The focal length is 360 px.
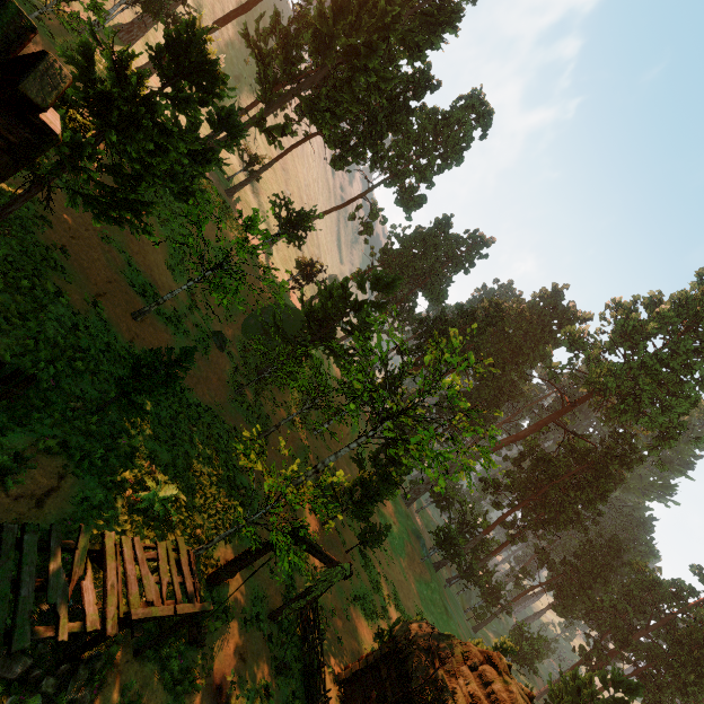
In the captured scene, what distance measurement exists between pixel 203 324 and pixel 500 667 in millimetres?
23222

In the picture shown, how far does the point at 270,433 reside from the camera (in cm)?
2284

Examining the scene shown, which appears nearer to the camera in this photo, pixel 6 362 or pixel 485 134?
pixel 6 362

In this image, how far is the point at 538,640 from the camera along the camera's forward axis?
4688 centimetres

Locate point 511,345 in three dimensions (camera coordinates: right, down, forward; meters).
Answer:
(23.87, -0.90, 53.75)

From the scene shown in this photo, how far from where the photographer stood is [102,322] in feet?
45.6

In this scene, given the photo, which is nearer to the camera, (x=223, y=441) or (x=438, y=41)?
(x=223, y=441)

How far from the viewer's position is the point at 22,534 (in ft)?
20.3

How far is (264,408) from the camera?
26.6 m

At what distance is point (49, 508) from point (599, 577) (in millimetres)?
63333

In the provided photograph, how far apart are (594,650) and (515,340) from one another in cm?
4028

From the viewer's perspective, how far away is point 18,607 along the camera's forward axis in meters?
5.51

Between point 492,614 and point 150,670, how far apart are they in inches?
2168

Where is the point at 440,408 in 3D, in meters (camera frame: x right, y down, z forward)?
(14.00, 9.03, 56.87)

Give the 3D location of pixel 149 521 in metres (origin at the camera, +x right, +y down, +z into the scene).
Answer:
(-5.90, 4.95, 10.55)

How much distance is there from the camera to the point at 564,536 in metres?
67.9

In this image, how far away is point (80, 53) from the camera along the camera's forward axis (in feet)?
30.8

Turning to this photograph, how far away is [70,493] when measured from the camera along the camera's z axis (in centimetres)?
905

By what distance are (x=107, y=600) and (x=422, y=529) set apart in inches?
2243

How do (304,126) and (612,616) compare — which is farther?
(304,126)

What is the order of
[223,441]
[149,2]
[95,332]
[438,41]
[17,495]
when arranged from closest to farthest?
[17,495]
[95,332]
[223,441]
[149,2]
[438,41]

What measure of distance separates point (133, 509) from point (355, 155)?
36.8 meters

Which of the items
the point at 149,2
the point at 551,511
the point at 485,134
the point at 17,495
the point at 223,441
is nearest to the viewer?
the point at 17,495
